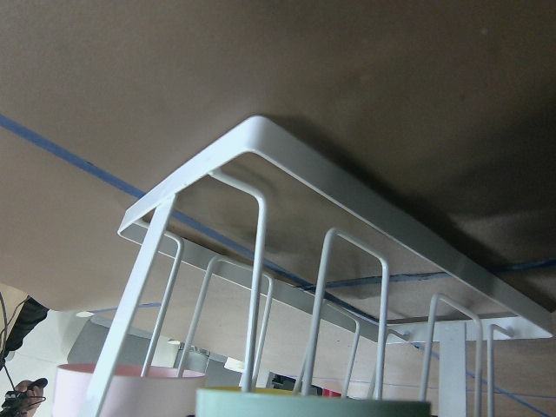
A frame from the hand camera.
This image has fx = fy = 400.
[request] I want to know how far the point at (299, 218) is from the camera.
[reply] Roughly 19.6 centimeters.
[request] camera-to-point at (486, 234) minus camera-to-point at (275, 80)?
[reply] Roughly 5.6 centimeters.
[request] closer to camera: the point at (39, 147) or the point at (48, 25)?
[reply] The point at (48, 25).
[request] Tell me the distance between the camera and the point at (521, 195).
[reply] Roughly 14.7 centimeters.
